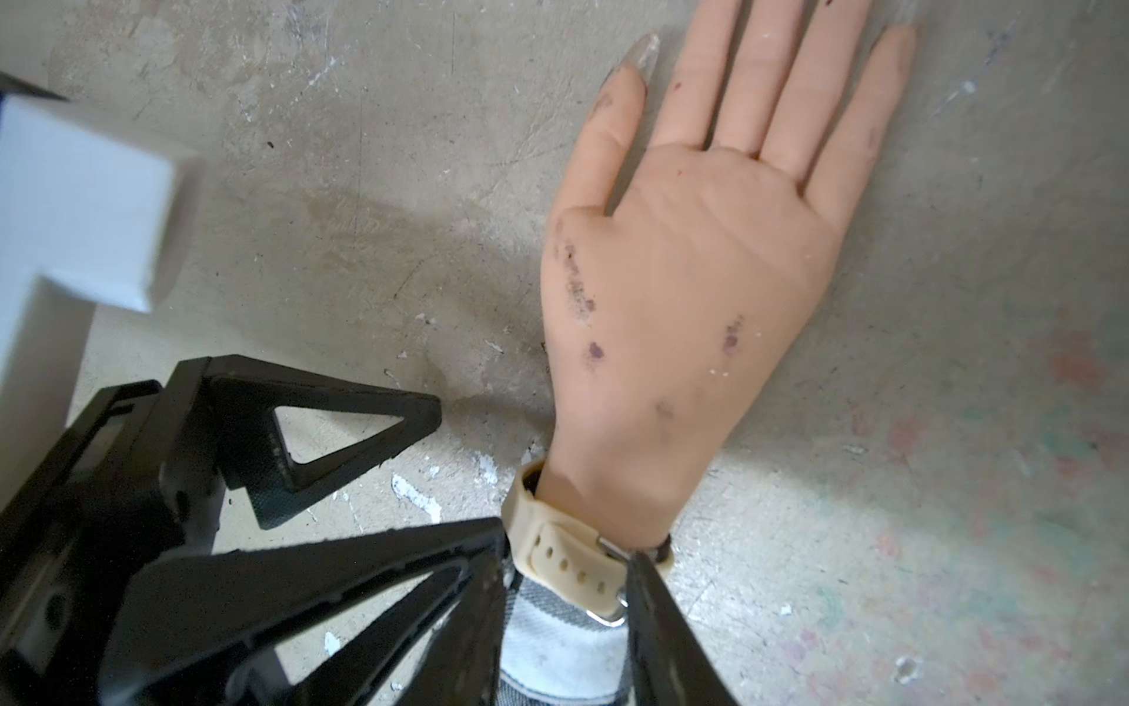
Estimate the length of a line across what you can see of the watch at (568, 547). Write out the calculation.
Physical span: about 2.2 cm
Edge pixels: (534, 580), (591, 527)
Span in pixels = sqrt((591 - 534)^2 + (580 - 527)^2) = 78 px
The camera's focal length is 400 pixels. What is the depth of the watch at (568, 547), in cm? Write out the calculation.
Distance = focal length * physical span / span in pixels = 400 * 2.2 / 78 = 11.3 cm
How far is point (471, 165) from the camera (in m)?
0.179
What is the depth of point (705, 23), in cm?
13.4
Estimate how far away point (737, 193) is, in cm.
11.8
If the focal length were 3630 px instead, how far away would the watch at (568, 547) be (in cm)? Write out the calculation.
Distance = focal length * physical span / span in pixels = 3630 * 2.2 / 78 = 102.4 cm
